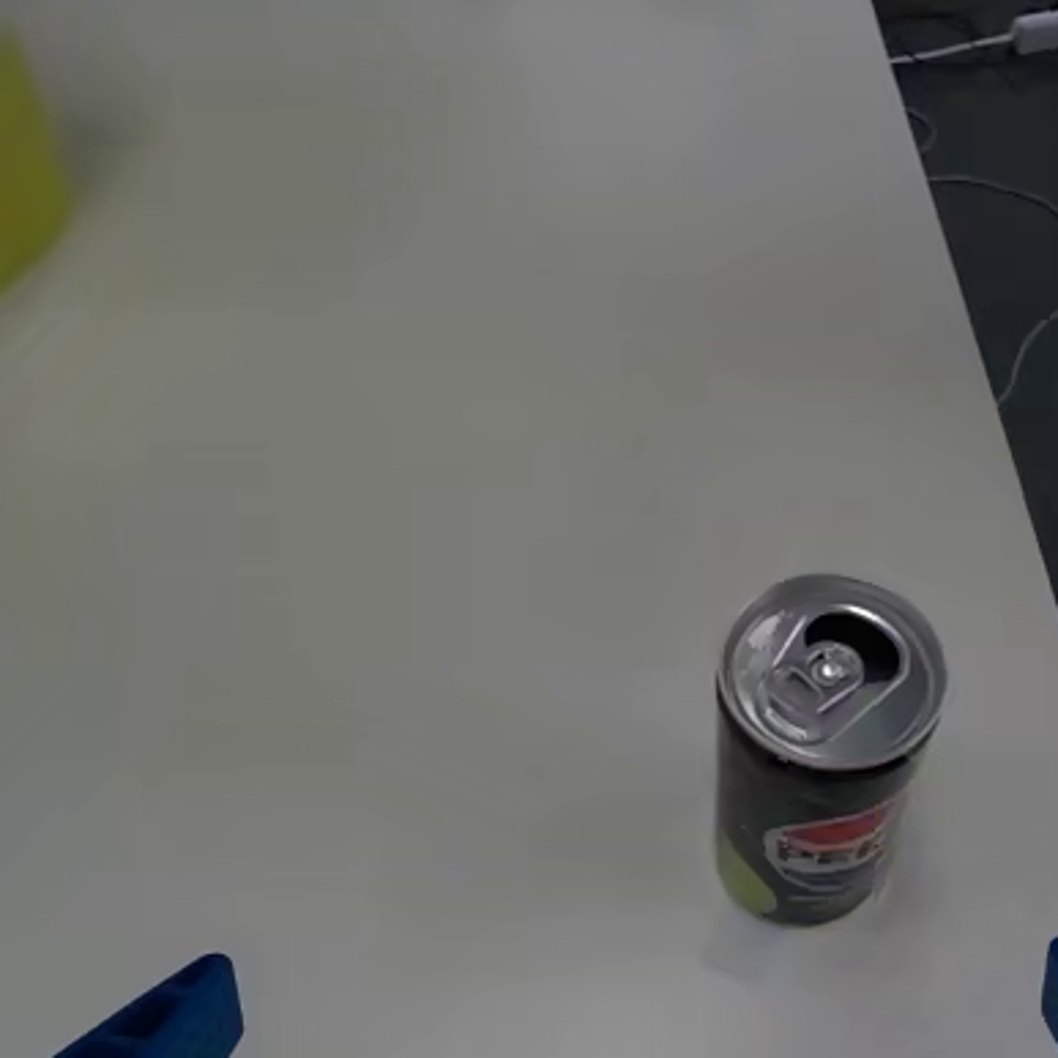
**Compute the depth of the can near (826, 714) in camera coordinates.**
Around 23.9 centimeters.

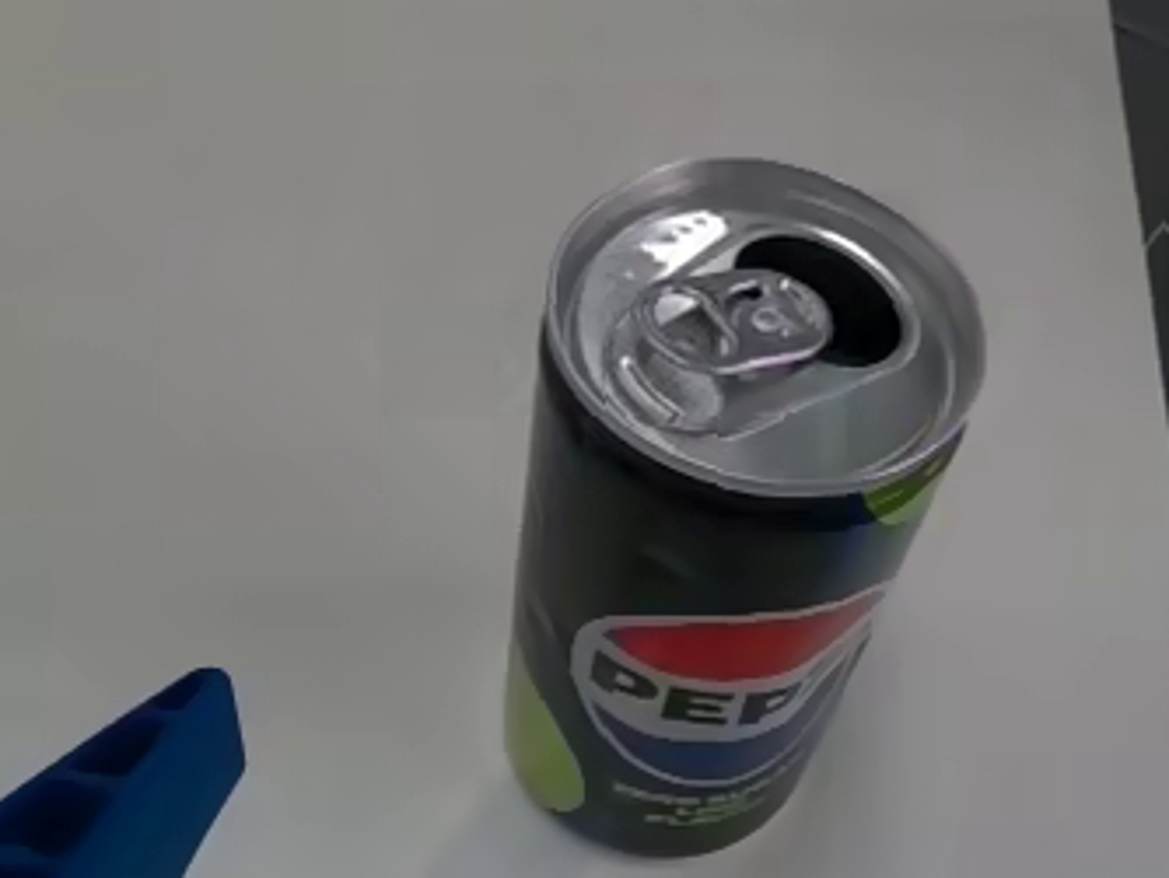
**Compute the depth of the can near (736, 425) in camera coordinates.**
Around 15.0 centimeters.

